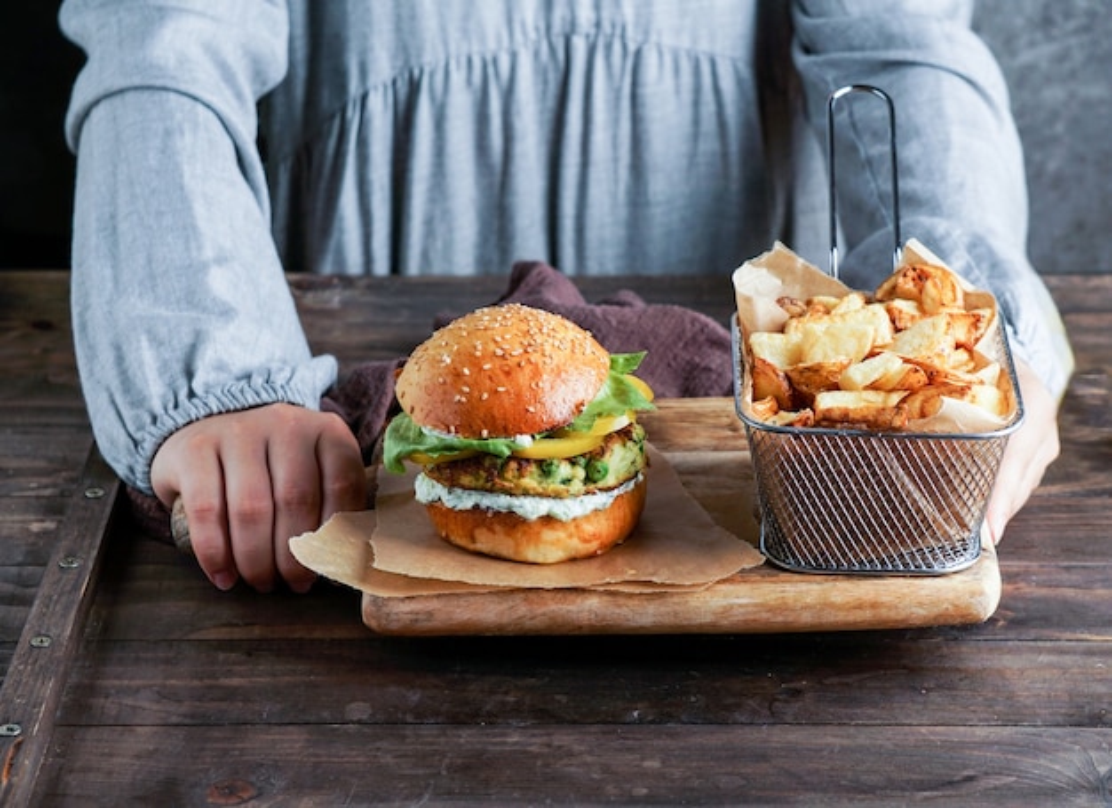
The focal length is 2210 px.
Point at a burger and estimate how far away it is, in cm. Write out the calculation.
Position in the image: (523, 435)
Endpoints: (420, 347), (633, 528)
Size in pixels = √((633 - 420)² + (528 - 347)²) = 280 px
True size ≈ 11.7 cm
Distance = focal length · true size / size in pixels = 2210 · 11.7 / 280 = 92.3 cm
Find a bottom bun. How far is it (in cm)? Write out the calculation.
Position in the image: (540, 530)
Endpoints: (441, 535), (636, 524)
Size in pixels = √((636 - 441)² + (535 - 524)²) = 195 px
True size ≈ 8.2 cm
Distance = focal length · true size / size in pixels = 2210 · 8.2 / 195 = 92.9 cm
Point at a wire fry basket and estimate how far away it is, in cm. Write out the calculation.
Position in the image: (871, 476)
Endpoints: (842, 89), (881, 572)
Size in pixels = √((881 - 842)² + (572 - 89)²) = 485 px
True size ≈ 19.9 cm
Distance = focal length · true size / size in pixels = 2210 · 19.9 / 485 = 90.7 cm
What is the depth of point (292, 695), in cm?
89.3
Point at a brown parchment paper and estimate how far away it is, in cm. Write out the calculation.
Position in the image: (446, 567)
Endpoints: (293, 553), (752, 546)
Size in pixels = √((752 - 293)² + (553 - 546)²) = 459 px
True size ≈ 19.4 cm
Distance = focal length · true size / size in pixels = 2210 · 19.4 / 459 = 93.4 cm
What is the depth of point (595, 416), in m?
0.941
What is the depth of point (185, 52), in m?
1.204
